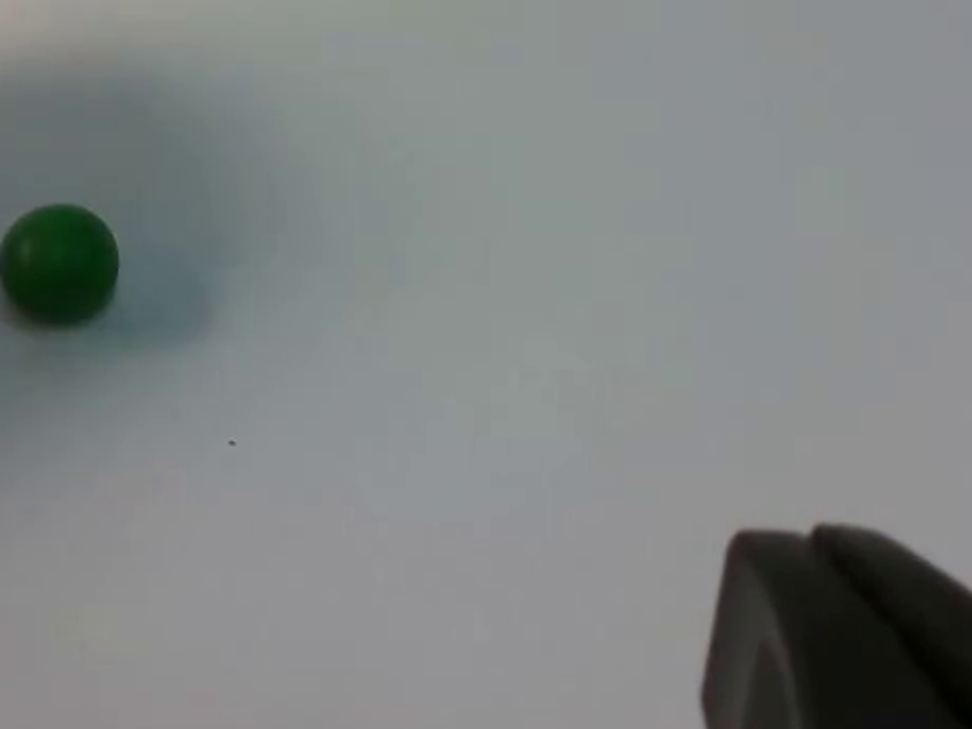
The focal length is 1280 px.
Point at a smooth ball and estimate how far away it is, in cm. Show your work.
Pixel: (60, 254)
Edge pixels: (58, 206), (58, 324)
Size in pixels = 324 - 206 = 118 px
Actual size: about 4.5 cm
Depth = focal length * actual size / size in pixels = 1280 * 4.5 / 118 = 48.8 cm
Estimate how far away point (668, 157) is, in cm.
56.1
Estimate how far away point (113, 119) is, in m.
0.576
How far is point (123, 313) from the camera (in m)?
0.501
